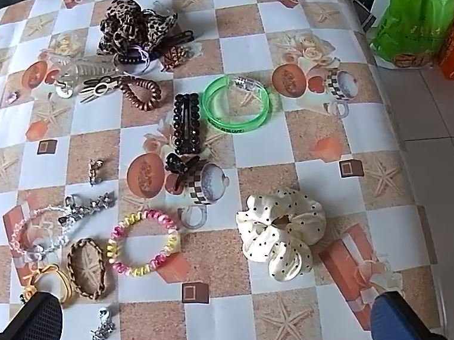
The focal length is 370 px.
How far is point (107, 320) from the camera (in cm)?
32.6
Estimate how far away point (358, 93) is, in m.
0.407
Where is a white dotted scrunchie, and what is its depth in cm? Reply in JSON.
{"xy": [278, 224], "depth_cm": 32.8}
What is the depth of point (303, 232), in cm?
33.2
